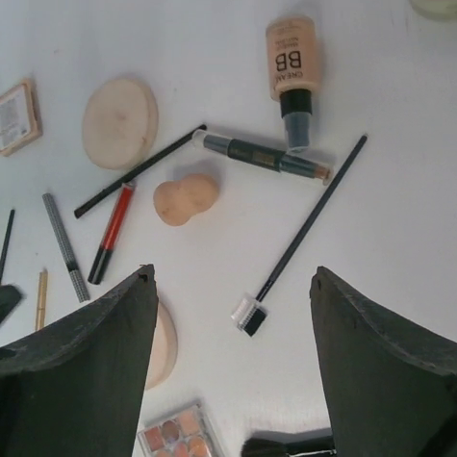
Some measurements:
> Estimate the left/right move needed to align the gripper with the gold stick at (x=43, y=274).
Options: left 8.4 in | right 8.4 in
left 8.4 in
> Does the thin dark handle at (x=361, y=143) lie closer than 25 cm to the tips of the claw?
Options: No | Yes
Yes
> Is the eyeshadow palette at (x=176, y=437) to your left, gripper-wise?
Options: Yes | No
Yes
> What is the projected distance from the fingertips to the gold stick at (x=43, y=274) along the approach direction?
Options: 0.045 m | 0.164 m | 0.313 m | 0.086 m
0.164 m
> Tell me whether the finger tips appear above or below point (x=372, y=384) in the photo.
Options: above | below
above
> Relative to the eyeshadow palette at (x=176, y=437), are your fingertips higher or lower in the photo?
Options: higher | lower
higher
